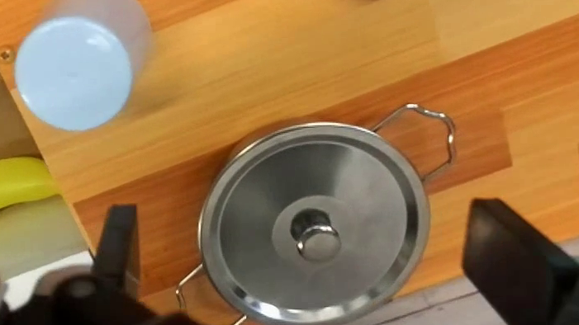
Q: Could you estimate how far the lid at (x=314, y=223) is from the camera?
A: about 28.2 cm
Q: How wide is the lid at (x=314, y=223), so I know how far to open the claw?
A: about 10.2 cm
